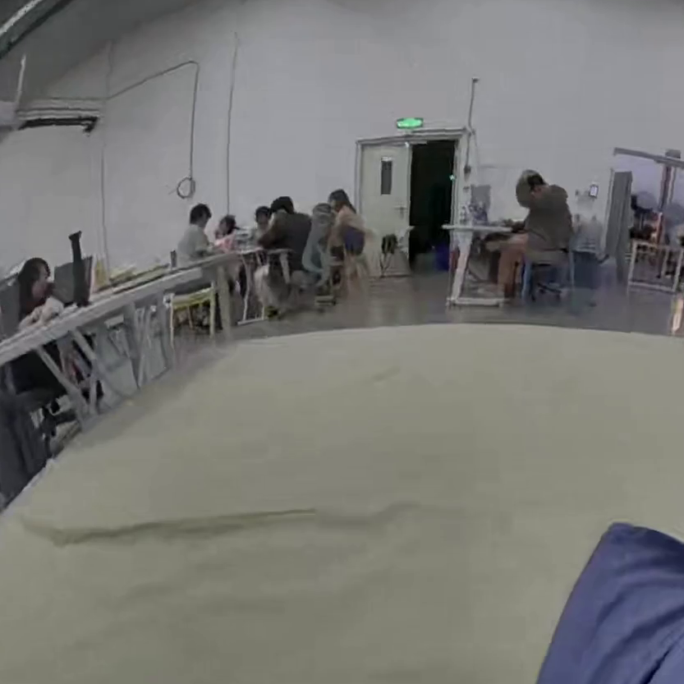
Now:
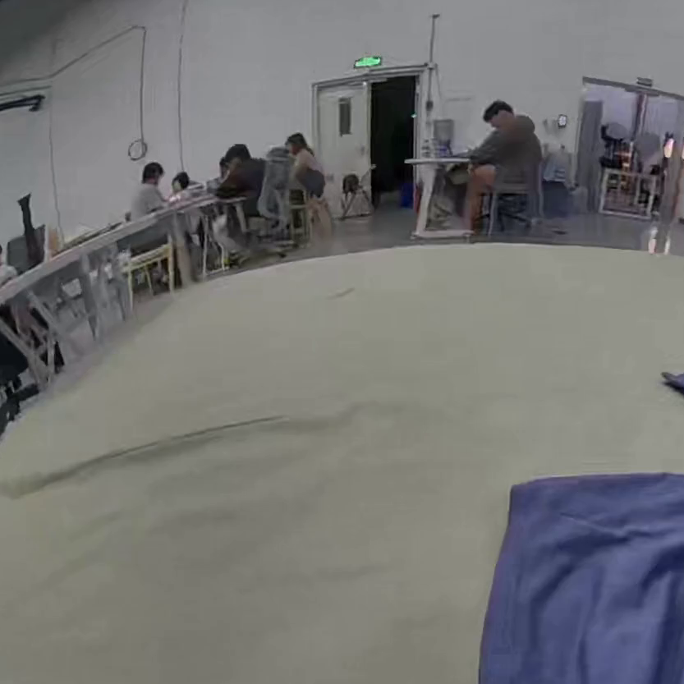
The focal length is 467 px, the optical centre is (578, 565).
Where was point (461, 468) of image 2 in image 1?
[501, 572]
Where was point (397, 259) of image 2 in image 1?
[438, 340]
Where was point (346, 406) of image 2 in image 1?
[392, 499]
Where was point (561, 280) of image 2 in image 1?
[592, 369]
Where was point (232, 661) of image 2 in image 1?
out of view
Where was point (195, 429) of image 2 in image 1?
[245, 506]
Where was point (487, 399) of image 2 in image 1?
[524, 501]
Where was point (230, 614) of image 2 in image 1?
out of view
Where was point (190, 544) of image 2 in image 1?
[246, 625]
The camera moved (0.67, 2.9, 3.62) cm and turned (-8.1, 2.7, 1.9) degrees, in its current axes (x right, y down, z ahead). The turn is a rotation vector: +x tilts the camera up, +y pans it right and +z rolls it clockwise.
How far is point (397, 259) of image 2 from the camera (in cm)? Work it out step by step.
Match in image 1: (438, 340)
Lens distortion: too large to triangulate
Estimated depth ≈ 86.2 cm
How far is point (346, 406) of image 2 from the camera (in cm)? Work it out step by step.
Match in image 1: (392, 499)
Lens distortion: too large to triangulate
Estimated depth ≈ 40.5 cm
